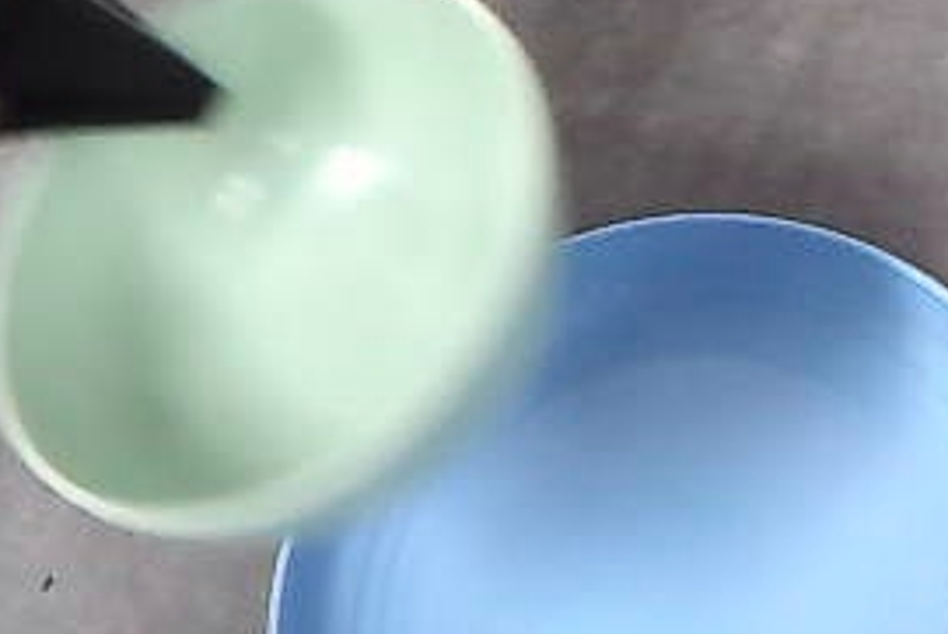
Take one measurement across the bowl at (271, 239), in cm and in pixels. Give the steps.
Physical size ≈ 14.3 cm
Edges: (56, 489), (496, 18)
Size in the image = √((496 − 56)² + (489 − 18)²) = 645 px
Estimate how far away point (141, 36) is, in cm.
36.8
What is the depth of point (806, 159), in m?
0.451
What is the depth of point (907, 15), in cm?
46.3
